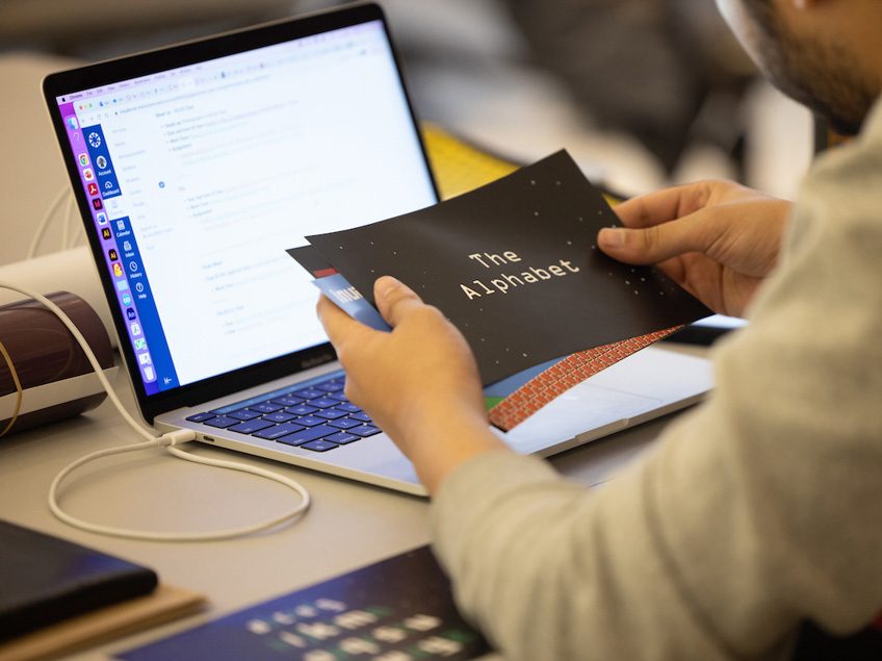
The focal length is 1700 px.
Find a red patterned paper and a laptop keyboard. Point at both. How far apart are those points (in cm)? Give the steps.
Red patterned paper: at (567, 378), depth ≈ 95.3 cm
Laptop keyboard: at (297, 416), depth ≈ 108.5 cm
Gap across the image ≈ 16.4 cm
Depth gap = 108.5 − 95.3 = 13.2 cm
Straight-line distance = √(gap across the image² + depth gap²) = √(16.4² + 13.2²) = 21.1 cm
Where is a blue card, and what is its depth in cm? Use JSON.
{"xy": [351, 301], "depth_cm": 96.5}
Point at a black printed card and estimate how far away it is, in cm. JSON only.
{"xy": [516, 270], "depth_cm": 99.9}
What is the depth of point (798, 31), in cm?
80.0
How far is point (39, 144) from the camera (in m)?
1.520
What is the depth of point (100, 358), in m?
1.140
